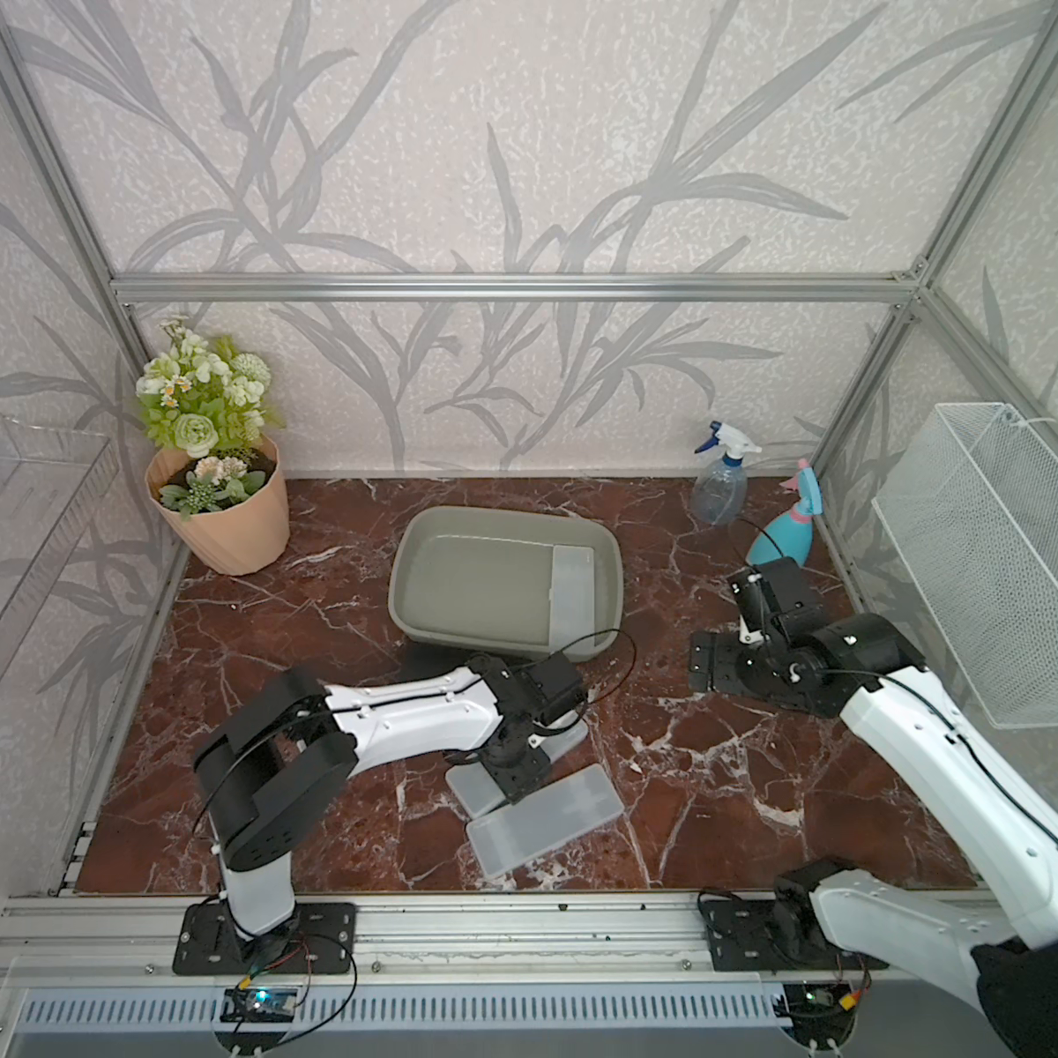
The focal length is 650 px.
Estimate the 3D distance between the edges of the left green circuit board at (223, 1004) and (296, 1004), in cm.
7.9
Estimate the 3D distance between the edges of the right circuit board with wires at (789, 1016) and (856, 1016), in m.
0.068
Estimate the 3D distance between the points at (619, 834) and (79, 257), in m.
1.062
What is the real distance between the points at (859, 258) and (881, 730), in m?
0.761
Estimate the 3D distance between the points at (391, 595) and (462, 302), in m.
0.466
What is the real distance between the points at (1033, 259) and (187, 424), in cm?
110.5
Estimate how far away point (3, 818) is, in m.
0.774
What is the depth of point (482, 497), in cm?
120.4
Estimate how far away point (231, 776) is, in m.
0.478
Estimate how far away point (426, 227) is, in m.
0.920
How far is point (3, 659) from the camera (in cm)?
62.3
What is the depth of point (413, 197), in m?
0.885
